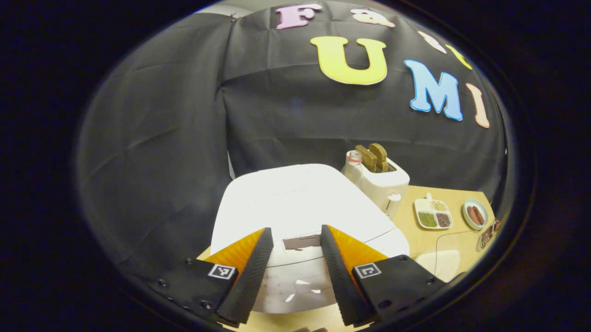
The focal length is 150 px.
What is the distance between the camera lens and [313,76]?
533 millimetres

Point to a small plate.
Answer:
(475,214)

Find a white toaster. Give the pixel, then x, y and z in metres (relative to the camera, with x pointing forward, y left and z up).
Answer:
(381,181), at (0.320, -0.210, -0.038)

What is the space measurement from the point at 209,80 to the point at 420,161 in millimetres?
1200

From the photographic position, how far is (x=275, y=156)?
745 millimetres

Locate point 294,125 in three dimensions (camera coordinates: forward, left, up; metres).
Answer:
(0.653, 0.006, 0.224)

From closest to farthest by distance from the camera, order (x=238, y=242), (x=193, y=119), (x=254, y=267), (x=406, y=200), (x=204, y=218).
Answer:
(x=254, y=267) < (x=238, y=242) < (x=406, y=200) < (x=193, y=119) < (x=204, y=218)

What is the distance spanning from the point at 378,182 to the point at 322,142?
15.14 inches

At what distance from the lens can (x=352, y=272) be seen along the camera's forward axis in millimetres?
65

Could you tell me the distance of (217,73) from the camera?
0.585m

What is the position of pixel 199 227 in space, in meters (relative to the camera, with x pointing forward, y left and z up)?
(0.606, 0.520, -0.358)

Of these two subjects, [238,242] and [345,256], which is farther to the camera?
[238,242]

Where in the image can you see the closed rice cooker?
(295, 203)

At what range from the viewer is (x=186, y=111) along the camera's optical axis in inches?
19.87

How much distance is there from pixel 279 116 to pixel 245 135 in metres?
0.225

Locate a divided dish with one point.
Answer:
(432, 214)

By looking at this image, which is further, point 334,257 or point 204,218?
point 204,218

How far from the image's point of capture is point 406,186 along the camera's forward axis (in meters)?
0.311

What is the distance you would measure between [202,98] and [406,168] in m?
1.105

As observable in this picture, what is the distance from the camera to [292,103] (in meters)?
0.612

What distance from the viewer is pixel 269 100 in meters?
0.631
